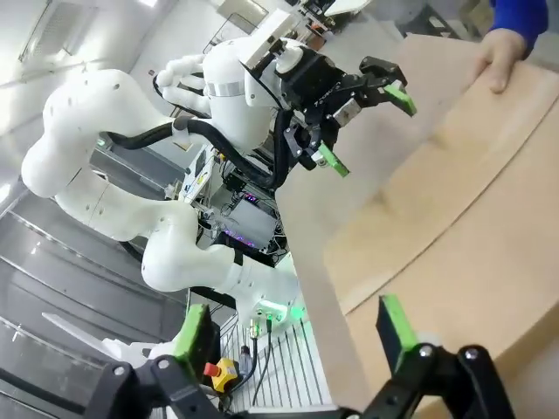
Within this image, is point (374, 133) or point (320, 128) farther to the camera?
point (374, 133)

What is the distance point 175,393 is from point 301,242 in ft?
2.147

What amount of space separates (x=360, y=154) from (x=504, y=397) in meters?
0.647

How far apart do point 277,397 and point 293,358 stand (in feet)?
0.290

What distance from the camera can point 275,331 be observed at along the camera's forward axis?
2.172ft

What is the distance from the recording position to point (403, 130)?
0.567m

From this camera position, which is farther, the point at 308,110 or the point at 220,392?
the point at 220,392

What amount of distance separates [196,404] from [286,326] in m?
0.588

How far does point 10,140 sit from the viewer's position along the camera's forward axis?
268.5 centimetres

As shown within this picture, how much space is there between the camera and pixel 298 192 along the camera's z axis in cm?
86.9

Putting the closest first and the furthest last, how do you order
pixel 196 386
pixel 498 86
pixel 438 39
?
pixel 196 386
pixel 498 86
pixel 438 39

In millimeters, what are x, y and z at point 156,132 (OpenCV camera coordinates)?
(-203, -139, 484)

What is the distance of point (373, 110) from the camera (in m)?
0.701

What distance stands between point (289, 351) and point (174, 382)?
1.776 feet

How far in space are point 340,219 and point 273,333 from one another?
11.30 inches

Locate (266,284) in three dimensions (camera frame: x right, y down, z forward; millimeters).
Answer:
(-28, 148, 677)

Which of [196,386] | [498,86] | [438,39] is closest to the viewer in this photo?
[196,386]

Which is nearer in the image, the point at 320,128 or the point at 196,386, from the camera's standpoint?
the point at 196,386

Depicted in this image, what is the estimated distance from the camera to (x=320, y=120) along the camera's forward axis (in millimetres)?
344

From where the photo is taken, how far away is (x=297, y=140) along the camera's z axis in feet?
1.235

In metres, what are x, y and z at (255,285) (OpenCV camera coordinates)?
(-0.052, 0.148, 0.667)

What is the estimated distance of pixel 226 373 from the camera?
24.97 inches

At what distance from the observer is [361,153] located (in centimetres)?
67.2
